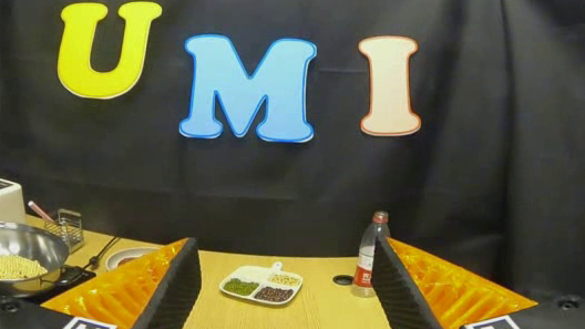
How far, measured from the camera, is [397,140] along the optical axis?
3.086ft

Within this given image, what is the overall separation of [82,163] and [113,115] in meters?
0.190

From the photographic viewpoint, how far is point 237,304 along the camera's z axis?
0.682 meters

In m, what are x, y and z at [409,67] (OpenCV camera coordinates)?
(0.328, -0.296, 0.912)

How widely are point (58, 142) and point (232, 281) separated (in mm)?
670

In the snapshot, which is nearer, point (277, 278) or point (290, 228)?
point (277, 278)

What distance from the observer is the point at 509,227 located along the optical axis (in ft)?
2.575

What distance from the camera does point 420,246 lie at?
3.216ft

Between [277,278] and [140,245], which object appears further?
[140,245]

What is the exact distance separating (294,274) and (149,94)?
647mm

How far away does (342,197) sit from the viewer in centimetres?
95.8

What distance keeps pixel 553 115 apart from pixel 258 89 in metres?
0.754

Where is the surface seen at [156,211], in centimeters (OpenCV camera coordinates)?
(-37.5, 16.1, 94.2)

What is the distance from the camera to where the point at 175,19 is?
880 millimetres

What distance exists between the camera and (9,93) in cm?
83.6

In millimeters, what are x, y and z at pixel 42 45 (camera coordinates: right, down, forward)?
(-778, -369, 839)

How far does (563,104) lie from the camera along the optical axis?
0.632 meters

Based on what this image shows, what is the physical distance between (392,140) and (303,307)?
0.544 meters

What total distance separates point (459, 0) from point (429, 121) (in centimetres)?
43.8

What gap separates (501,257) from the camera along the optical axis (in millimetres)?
823

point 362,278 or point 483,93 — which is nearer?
point 362,278
